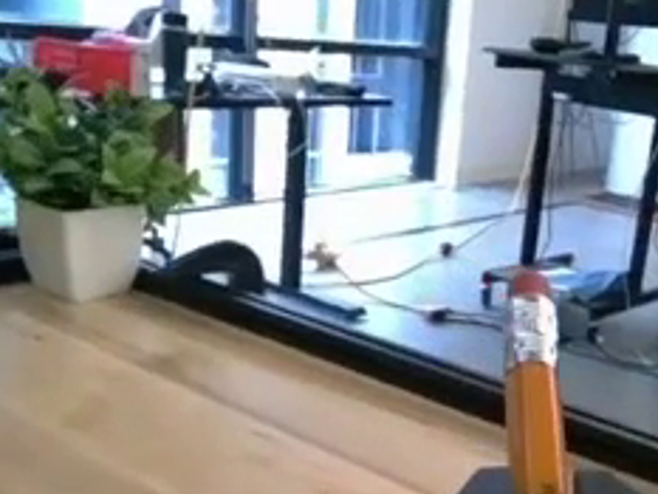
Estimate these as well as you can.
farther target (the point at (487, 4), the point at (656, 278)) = the point at (487, 4)
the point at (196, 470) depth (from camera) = 0.46 m
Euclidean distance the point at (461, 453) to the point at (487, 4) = 5.69 m
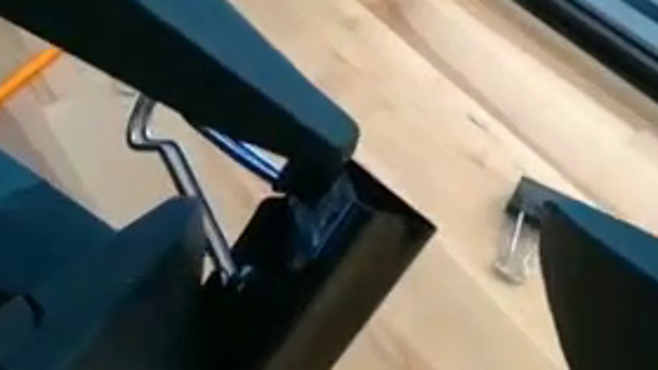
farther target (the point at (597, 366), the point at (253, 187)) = the point at (253, 187)
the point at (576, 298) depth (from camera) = 0.10 m
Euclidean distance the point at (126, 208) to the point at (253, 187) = 0.07 m
